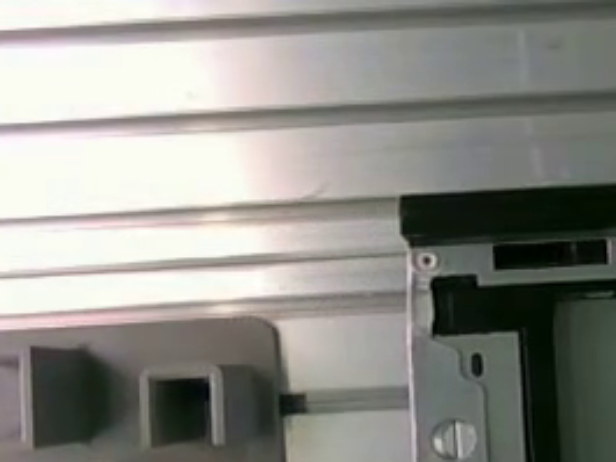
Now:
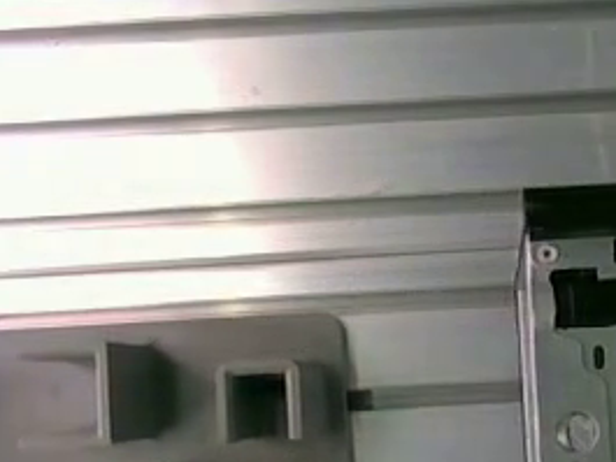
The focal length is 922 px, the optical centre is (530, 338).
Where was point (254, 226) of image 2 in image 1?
[190, 229]
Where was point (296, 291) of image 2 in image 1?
[232, 295]
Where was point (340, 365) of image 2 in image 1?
[271, 369]
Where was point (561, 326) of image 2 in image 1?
[439, 333]
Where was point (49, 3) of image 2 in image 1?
out of view
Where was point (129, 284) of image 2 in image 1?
[62, 288]
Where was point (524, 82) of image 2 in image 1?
[458, 85]
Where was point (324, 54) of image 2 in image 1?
[257, 58]
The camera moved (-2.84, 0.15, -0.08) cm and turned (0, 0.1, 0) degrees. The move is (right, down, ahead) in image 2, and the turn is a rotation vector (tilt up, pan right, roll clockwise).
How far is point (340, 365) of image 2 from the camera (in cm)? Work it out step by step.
In image 1: (271, 369)
Lens distortion: small
Without the rotation = (271, 369) rotated by (0, -0.1, 0) degrees = (269, 369)
Disparity in x = 269 - 340 = -71 px
Pixels from centre = 269 - 530 = -261 px
Depth = (focal length · move right - pixels from centre · move ahead) / disparity = (922 · (-2.84) - (-261) · (-0.08)) / (-71) = (-2618.48 - 20.88) / (-71) = -2639.36 / (-71) = 37.2 cm
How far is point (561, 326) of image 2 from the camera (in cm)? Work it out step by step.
In image 1: (439, 333)
Lens distortion: small
Without the rotation = (439, 333) rotated by (0, -0.1, 0) degrees = (437, 333)
Disparity in x = 437 - 561 = -124 px
Pixels from centre = 437 - 530 = -93 px
Depth = (focal length · move right - pixels from centre · move ahead) / disparity = (922 · (-2.84) - (-93) · (-0.08)) / (-124) = (-2618.48 - 7.44) / (-124) = -2625.92 / (-124) = 21.2 cm
